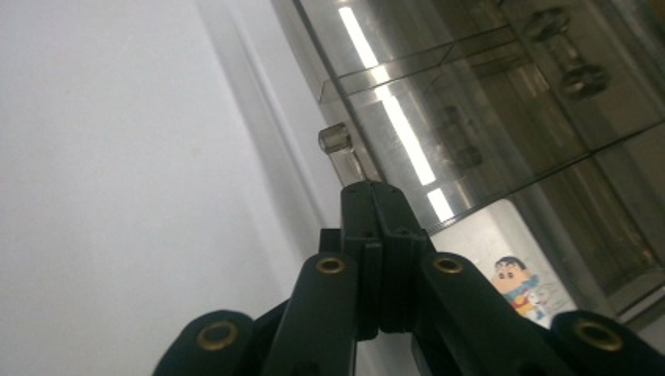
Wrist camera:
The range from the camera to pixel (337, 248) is 9cm.
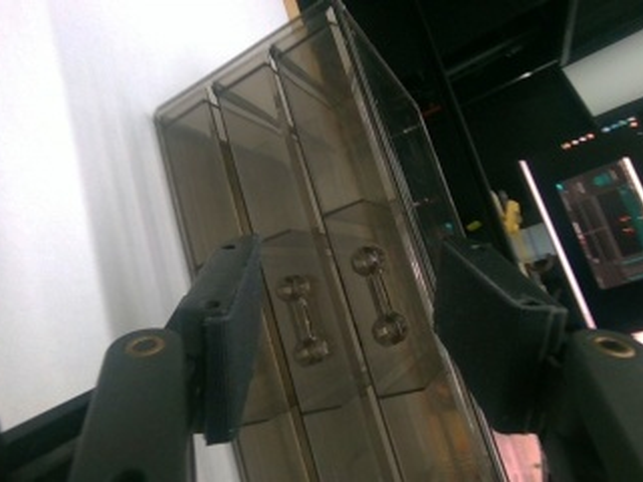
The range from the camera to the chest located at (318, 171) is 17cm.
